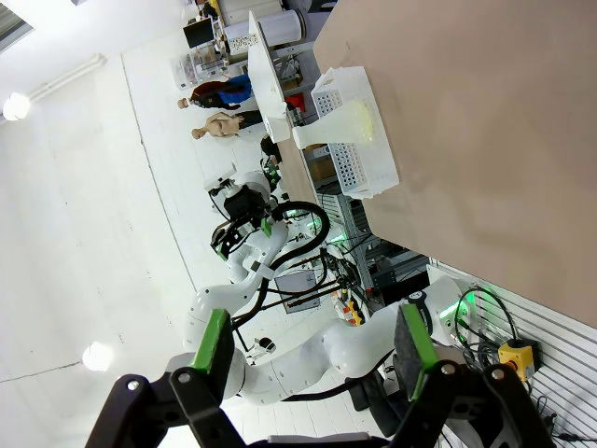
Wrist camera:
Input: Pick the nearer of the surface at (174, 174) and the surface at (186, 29).
Output: surface at (186, 29)
Input: Estimate the distance between the camera and the surface at (132, 218). Give it in metres. Number only.
Output: 4.14
Input: I'd like the distance from the camera to the surface at (68, 380). Give it in metres. Number only.
Output: 3.90
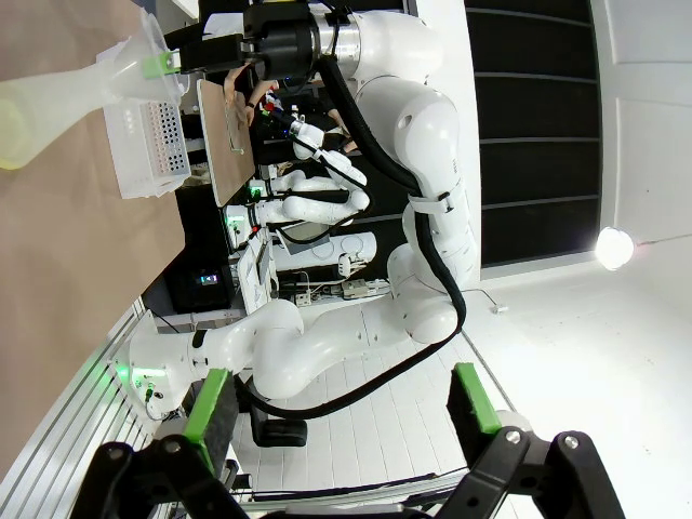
Input: Pick the nearer of the surface at (135, 16) and the surface at (679, 261).
Output: surface at (135, 16)
Input: Estimate the distance between the camera and the surface at (265, 164). Give it in metres. Number only.
Output: 2.94
Input: I'd like the distance from the camera to the surface at (489, 172). Give it in metres. Number only.
Output: 4.83
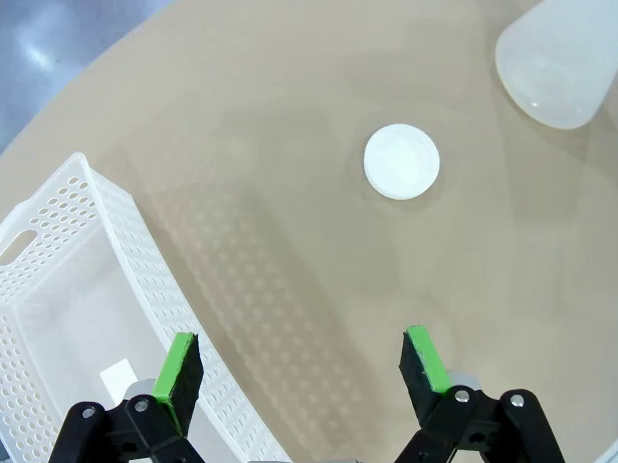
Input: Pick the nearer of the surface at (473, 429) and the surface at (368, 227).
Output: surface at (473, 429)
Input: Estimate the distance between the camera and the surface at (509, 184). Give it in metres. Number only.
Output: 0.25
Input: I'd like the distance from the camera to the surface at (498, 354). Give it in metres. Number only.
Output: 0.23
